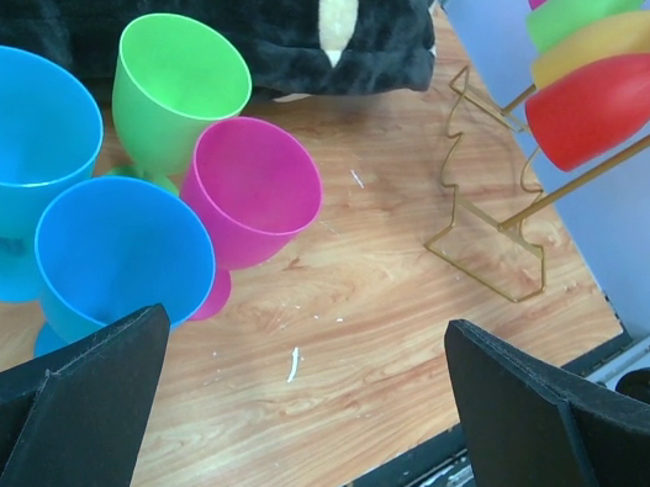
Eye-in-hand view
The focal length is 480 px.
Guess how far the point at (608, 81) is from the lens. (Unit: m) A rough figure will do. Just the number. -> 0.41
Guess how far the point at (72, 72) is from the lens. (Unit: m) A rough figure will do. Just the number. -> 0.33
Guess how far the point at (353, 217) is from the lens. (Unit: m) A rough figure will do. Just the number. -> 0.55
